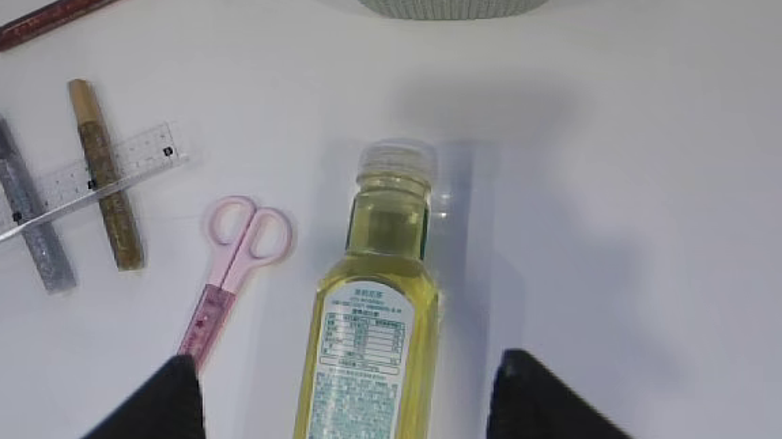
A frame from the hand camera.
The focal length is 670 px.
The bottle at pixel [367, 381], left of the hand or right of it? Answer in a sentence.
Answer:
From the hand's current position, the bottle at pixel [367, 381] is to the right.
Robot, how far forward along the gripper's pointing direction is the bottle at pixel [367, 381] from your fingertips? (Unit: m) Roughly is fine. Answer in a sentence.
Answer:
Along the tool axis, the bottle at pixel [367, 381] sits beyond the tool tip by 0.15 m.
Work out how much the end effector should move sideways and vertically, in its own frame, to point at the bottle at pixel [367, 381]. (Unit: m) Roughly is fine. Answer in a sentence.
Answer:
In the tool frame, pointing the fingers straight at the bottle at pixel [367, 381] calls for a shift of 0.01 m right and 0.11 m down.
